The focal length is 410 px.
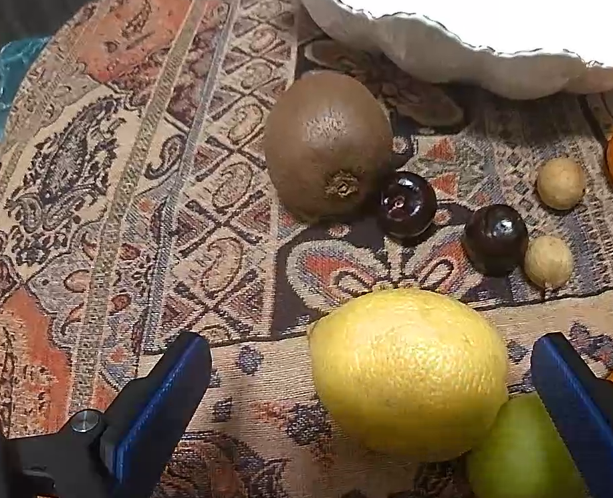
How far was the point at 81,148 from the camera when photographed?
215 mm

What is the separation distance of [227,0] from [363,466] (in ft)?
1.067

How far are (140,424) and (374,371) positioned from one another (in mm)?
61

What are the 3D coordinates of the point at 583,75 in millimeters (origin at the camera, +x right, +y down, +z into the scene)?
(131, -83, 152)

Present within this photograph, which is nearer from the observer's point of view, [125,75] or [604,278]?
[604,278]

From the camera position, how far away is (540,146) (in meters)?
0.192

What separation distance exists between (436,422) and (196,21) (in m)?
0.303

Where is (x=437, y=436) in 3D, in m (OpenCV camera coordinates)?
(0.034, 0.052, 0.100)

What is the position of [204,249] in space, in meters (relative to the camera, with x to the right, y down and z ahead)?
(-0.045, 0.001, 0.180)

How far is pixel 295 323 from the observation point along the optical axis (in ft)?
0.529

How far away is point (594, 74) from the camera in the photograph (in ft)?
0.495

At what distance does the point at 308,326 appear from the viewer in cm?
16.0

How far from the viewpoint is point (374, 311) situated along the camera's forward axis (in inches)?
4.50

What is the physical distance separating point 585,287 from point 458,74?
11.9cm

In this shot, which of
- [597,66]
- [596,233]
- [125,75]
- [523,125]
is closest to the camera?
[597,66]

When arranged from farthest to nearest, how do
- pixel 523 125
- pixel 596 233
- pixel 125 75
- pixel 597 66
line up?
pixel 125 75, pixel 523 125, pixel 596 233, pixel 597 66

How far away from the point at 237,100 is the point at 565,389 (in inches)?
8.28

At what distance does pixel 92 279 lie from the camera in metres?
0.176

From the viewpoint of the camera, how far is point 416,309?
0.111m

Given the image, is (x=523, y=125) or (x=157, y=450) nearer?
(x=157, y=450)

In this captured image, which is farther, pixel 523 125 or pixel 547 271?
pixel 523 125

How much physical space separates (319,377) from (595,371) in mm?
117

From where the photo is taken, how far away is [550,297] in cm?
15.4
